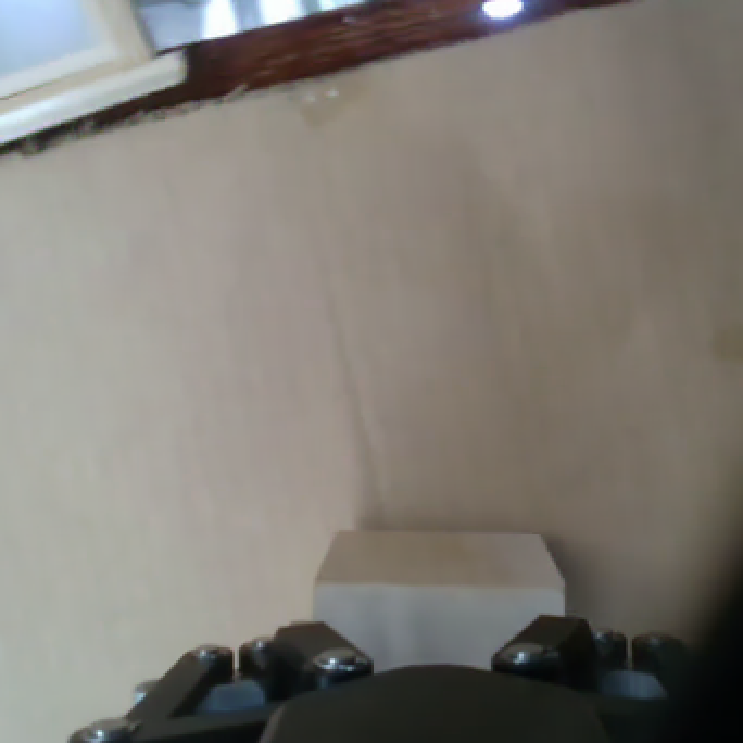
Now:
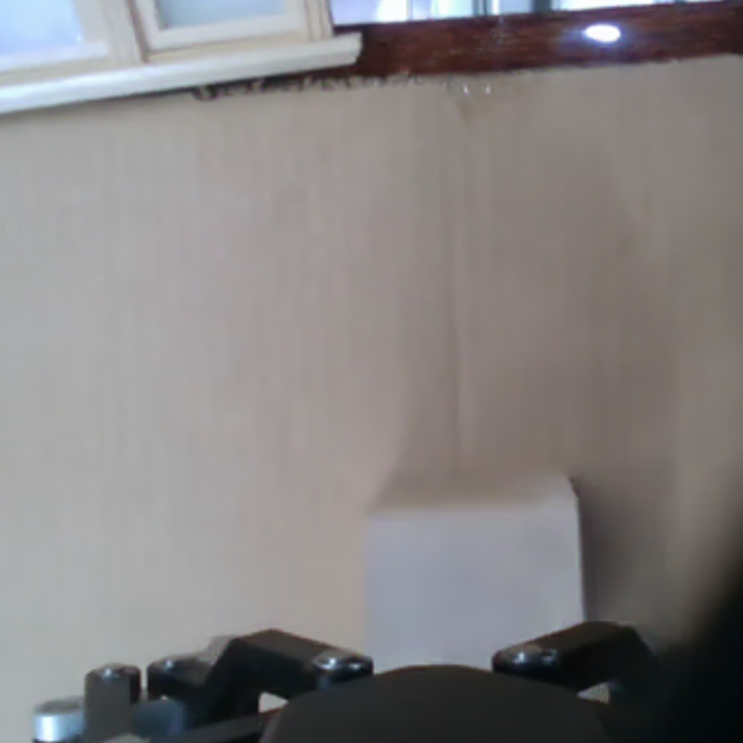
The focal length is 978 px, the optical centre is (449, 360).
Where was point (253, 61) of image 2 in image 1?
[71, 101]
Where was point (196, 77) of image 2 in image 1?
[16, 129]
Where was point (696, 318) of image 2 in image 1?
[592, 294]
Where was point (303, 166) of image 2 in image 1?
[150, 205]
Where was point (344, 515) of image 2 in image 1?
[260, 567]
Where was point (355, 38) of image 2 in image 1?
[175, 56]
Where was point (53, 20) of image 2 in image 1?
out of view
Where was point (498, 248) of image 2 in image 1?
[372, 257]
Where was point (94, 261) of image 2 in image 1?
out of view
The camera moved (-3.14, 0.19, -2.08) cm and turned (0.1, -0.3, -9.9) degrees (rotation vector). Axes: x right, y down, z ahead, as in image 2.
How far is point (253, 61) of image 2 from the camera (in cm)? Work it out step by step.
Match in image 1: (71, 101)
Lens distortion: small
Corrected for the turn = (71, 101) rotated by (-0.1, 0.3, 9.9) degrees = (127, 43)
Shift in x = 127 - 253 = -126 px
Pixels from centre = 127 - 449 = -322 px
Depth = (focal length × move right - pixels from centre × move ahead) / shift = (978 × (-3.14) - (-322) × (-2.08)) / (-126) = (-3070.92 - 669.76) / (-126) = -3740.68 / (-126) = 29.7 cm
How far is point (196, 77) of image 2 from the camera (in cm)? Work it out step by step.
Match in image 1: (16, 129)
Lens distortion: small
Corrected for the turn = (16, 129) rotated by (-0.1, 0.3, 9.9) degrees = (68, 61)
Shift in x = 68 - 196 = -128 px
Pixels from centre = 68 - 449 = -381 px
Depth = (focal length × move right - pixels from centre × move ahead) / shift = (978 × (-3.14) - (-381) × (-2.08)) / (-128) = (-3070.92 - 792.48) / (-128) = -3863.4 / (-128) = 30.2 cm
